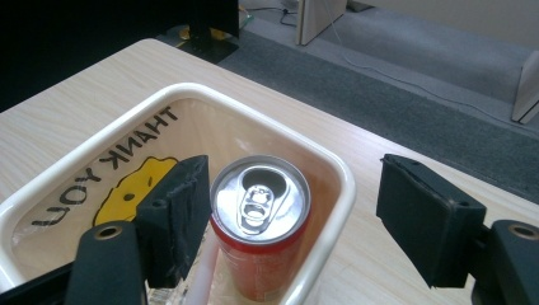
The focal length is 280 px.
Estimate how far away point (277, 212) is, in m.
0.144
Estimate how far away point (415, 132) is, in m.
1.234
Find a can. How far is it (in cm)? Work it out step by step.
Pixel: (258, 193)
Edges: (212, 226), (304, 229)
Apparent size = sqrt((304 - 212)**2 + (229 - 226)**2) = 92 px
True size ~ 4.6 cm
Distance = focal length * true size / apparent size = 280 * 4.6 / 92 = 14.0 cm
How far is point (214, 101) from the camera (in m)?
0.206
